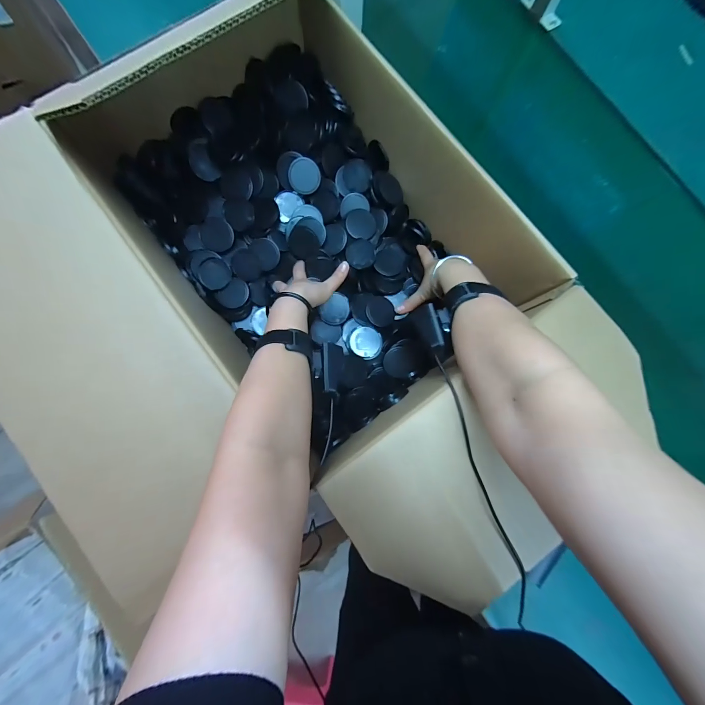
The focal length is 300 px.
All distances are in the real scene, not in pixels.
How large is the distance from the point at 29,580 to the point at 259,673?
4.026 feet

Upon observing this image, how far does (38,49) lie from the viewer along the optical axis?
45.36 inches

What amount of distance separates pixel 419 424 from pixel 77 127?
0.594 meters

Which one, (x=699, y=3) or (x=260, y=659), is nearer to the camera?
(x=260, y=659)

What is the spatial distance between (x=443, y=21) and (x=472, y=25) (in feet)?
0.240

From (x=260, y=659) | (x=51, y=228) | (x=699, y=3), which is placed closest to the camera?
(x=260, y=659)

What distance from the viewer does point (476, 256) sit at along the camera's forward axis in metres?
0.478

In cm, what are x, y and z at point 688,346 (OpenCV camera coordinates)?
(84.5, -1.4, 75.8)

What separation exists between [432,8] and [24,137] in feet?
3.058

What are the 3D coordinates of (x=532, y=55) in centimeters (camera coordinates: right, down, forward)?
(43.9, -72.5, 73.5)

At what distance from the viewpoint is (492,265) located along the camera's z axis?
0.462 metres

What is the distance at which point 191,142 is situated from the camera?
1.539 ft

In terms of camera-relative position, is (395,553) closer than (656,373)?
Yes

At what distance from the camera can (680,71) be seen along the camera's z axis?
72.3cm

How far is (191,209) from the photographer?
48.2 cm

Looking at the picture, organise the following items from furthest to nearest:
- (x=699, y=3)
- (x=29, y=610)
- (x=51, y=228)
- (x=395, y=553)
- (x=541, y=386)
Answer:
(x=699, y=3), (x=29, y=610), (x=51, y=228), (x=395, y=553), (x=541, y=386)

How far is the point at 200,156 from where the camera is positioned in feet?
1.551

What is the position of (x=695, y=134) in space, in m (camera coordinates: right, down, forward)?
(0.837, -0.532, 0.736)

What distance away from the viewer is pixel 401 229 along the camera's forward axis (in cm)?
54.6

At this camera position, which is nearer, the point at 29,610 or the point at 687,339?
the point at 687,339

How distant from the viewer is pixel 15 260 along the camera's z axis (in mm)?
352

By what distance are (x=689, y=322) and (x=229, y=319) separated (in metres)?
1.068

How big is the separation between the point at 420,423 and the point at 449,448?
0.128 ft
